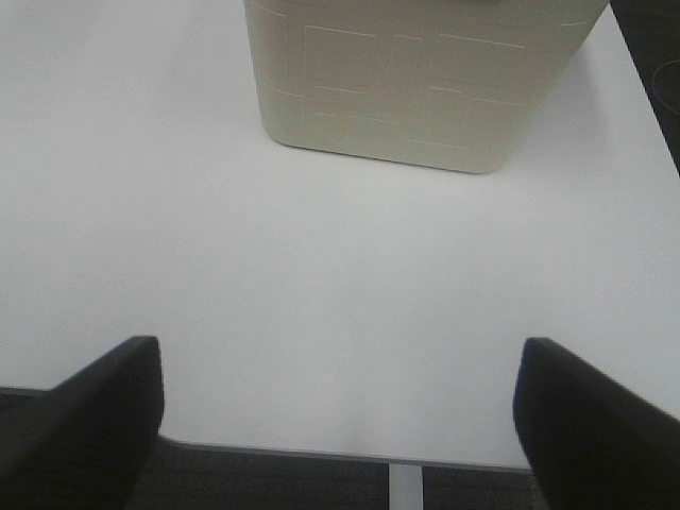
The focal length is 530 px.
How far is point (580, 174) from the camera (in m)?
0.47
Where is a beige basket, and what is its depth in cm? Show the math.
Location: (421, 82)
Edge pixels: (257, 86), (550, 86)
Apparent size = 550 - 257 = 293 px
Physical size ≈ 21.1 cm
Distance = focal length × physical size / apparent size = 530 × 21.1 / 293 = 38.2 cm
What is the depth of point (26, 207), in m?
0.41
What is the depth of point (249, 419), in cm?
33.9
